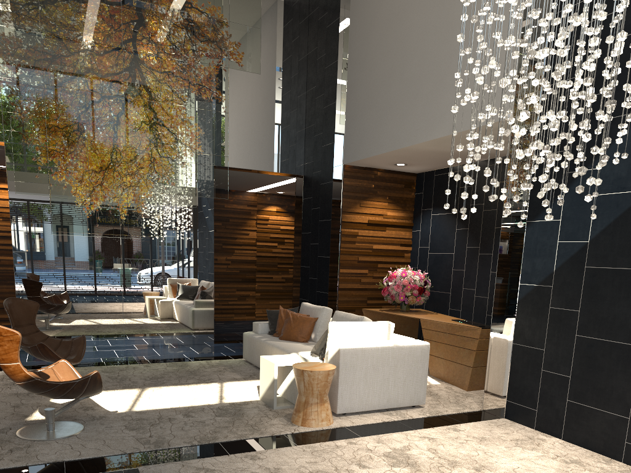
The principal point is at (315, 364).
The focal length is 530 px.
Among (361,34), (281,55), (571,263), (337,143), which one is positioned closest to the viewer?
(571,263)

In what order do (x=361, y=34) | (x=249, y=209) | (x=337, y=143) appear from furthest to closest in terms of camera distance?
(x=249, y=209)
(x=337, y=143)
(x=361, y=34)

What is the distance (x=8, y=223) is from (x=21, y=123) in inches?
158

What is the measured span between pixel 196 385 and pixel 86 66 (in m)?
4.13

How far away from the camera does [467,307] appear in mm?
7393

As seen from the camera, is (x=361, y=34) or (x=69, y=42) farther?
(x=361, y=34)

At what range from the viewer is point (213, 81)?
7113 millimetres

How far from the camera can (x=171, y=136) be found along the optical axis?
702cm

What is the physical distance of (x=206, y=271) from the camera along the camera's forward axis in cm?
849

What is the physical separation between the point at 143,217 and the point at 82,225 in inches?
30.4

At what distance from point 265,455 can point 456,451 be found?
1.51m

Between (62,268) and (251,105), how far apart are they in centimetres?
380

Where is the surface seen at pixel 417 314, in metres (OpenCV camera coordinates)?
(1.42, -0.69, 7.37)

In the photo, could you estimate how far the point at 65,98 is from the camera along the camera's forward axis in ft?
21.0

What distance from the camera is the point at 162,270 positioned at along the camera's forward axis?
26.9ft

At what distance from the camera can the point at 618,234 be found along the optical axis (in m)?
4.04

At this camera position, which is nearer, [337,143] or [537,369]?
[537,369]

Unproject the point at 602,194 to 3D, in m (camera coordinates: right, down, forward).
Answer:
(2.23, -1.32, 4.14)

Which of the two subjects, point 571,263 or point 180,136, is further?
point 180,136

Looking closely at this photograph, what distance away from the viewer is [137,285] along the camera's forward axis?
8060 mm

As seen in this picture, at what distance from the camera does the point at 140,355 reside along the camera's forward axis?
758 cm

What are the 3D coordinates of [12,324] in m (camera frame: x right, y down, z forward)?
(-3.17, -0.41, 5.55)

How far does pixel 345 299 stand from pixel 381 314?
59 centimetres
